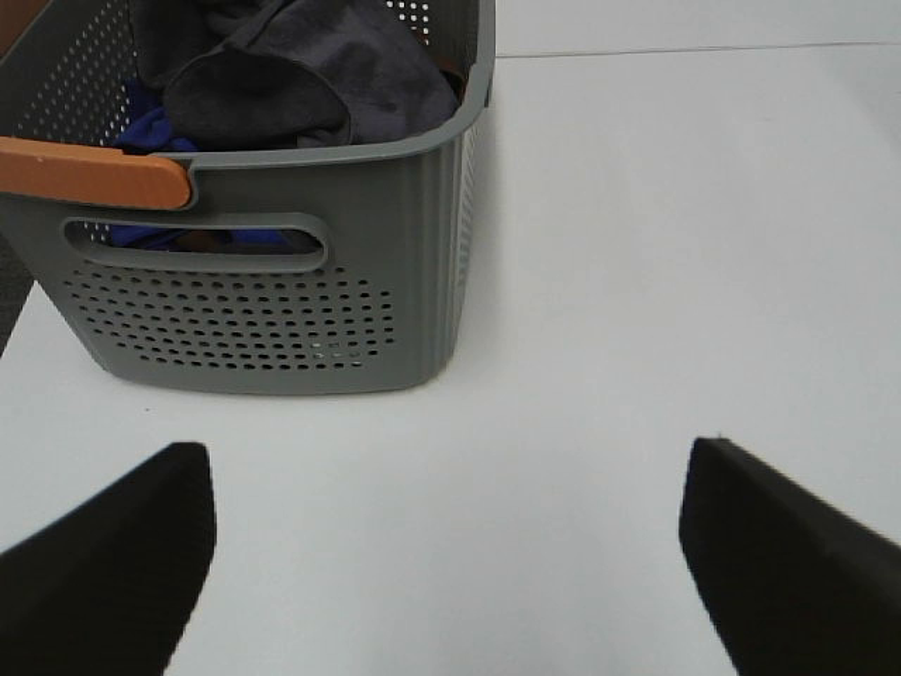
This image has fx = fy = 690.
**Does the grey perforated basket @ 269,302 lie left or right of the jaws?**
left

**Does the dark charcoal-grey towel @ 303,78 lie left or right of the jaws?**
left

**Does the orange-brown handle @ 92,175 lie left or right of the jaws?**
left

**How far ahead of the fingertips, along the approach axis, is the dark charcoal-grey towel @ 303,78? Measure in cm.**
35.4 centimeters

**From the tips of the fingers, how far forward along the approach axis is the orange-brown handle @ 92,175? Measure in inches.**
7.2 inches

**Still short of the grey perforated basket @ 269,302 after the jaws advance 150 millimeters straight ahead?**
yes

